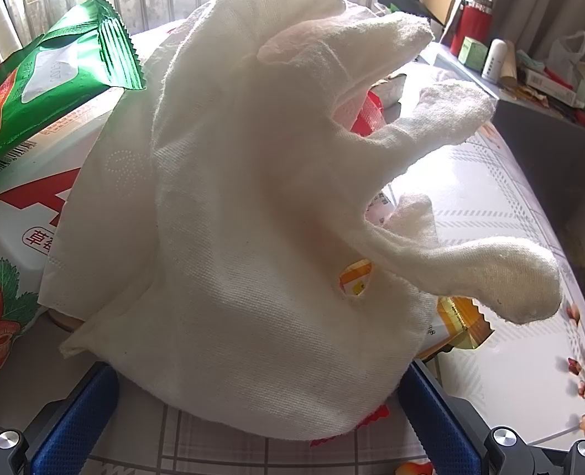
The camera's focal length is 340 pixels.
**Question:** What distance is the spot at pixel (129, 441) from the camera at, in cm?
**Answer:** 8.4

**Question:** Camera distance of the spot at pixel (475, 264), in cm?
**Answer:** 6.8

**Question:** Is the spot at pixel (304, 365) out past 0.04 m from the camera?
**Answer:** yes

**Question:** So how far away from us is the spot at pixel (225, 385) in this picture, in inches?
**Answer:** 3.0

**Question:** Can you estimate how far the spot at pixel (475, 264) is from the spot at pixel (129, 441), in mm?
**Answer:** 111

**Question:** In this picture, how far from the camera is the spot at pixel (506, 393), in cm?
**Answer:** 9.9

